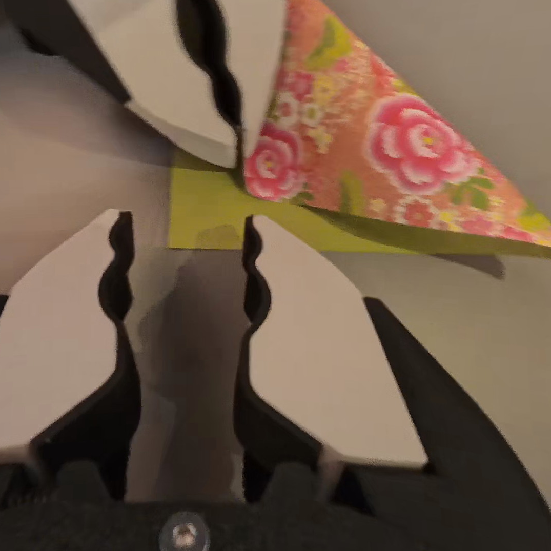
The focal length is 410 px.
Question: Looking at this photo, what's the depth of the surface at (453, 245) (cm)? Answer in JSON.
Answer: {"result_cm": 16.0}

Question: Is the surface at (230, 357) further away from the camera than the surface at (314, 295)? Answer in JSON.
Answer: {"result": true}

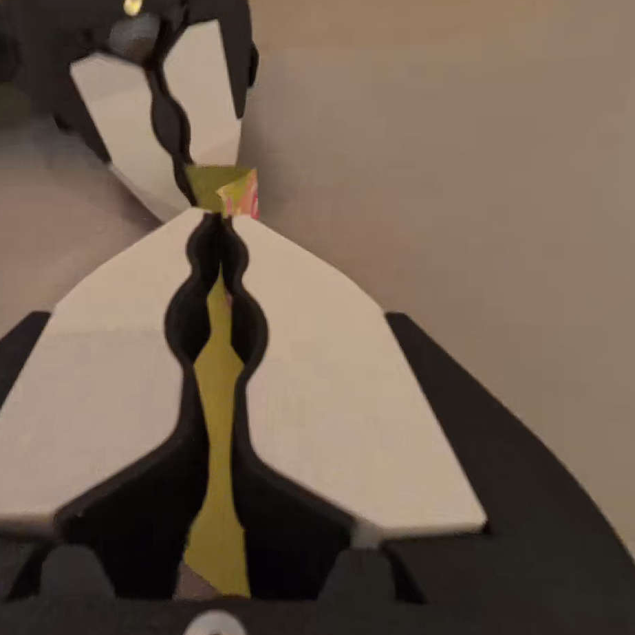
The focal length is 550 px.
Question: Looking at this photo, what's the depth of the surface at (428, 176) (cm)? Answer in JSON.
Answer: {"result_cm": 27.3}

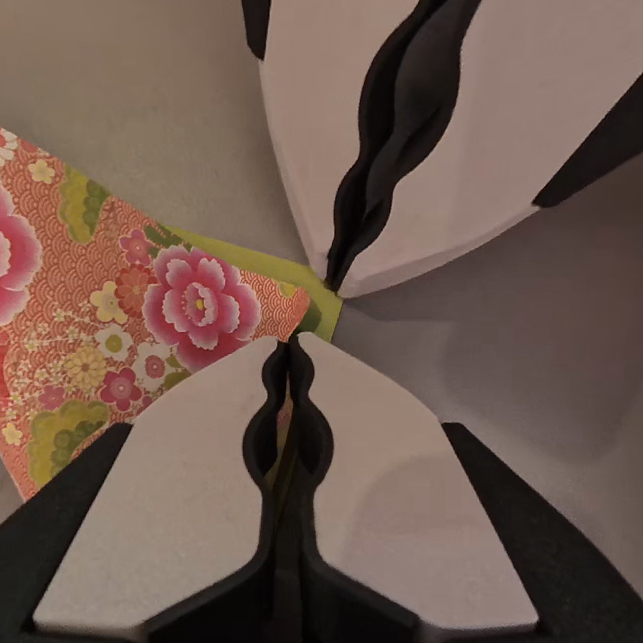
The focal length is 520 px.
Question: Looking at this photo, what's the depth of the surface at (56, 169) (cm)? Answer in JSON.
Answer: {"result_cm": 11.7}

